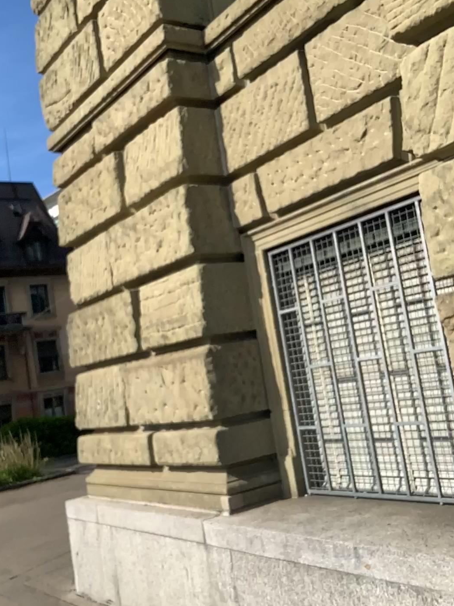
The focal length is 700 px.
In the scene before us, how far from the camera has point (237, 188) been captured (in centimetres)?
436

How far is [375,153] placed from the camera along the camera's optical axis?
3.46m

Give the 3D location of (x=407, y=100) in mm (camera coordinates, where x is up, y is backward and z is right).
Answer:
(835, -2923, 747)

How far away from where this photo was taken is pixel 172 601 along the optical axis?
418 cm

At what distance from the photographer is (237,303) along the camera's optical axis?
14.3 feet

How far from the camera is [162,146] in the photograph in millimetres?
4521

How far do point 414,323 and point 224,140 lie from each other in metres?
1.66

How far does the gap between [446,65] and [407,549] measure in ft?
6.36

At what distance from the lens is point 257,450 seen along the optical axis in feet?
14.2

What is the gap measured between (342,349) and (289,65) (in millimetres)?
1636

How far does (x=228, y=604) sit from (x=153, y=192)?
2534 mm

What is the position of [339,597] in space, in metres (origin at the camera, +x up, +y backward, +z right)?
(-1.32, -3.17, 0.50)

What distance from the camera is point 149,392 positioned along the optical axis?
4.67 m

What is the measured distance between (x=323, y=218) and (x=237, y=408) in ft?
4.15

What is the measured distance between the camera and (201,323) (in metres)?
4.31

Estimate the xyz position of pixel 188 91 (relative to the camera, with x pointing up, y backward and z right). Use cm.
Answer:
(134, -443, -24)

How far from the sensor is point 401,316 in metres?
3.70

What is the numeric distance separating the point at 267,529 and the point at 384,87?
89.5 inches
